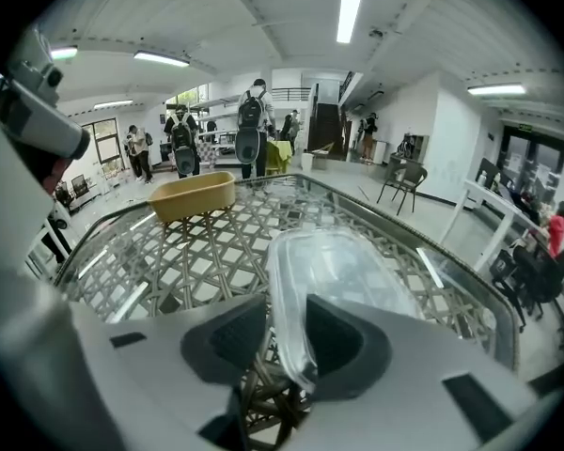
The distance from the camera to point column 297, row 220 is 24.6cm.
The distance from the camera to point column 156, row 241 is 18.9cm.
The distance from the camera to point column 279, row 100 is 636.2cm.
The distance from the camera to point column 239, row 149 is 170.7cm.
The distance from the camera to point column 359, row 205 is 27.8cm.
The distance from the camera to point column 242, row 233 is 21.2cm.
